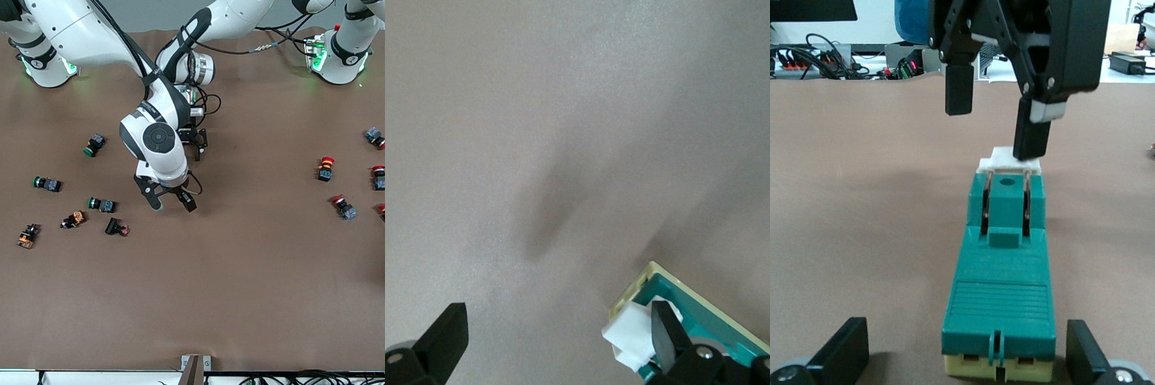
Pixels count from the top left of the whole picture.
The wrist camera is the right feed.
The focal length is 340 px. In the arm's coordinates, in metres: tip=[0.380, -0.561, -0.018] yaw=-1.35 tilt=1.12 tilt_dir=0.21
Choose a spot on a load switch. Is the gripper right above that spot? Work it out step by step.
Load switch: at (999, 277)
Going straight down, the gripper lands at: (968, 339)
Offset right in the picture ≈ 0.014 m
Offset up in the picture ≈ 0.000 m
Picture right, in the arm's axes = (cos(yaw), sin(yaw)) = (cos(-1.35), sin(-1.35)) = (0.219, -0.976)
Picture up, in the arm's axes = (-sin(yaw), cos(yaw)) = (0.976, 0.219)
Move = offset right * picture right + offset up * picture up = 0.014 * (0.219, -0.976) + 0.000 * (0.976, 0.219) = (0.003, -0.014) m
Goal = tip + move = (0.380, -0.561) + (0.003, -0.014) = (0.383, -0.575) m
Distance to move = sqrt(0.003^2 + (-0.014)^2) = 0.014 m
Lined up (within 0.02 m)? 0.014 < 0.02, so yes
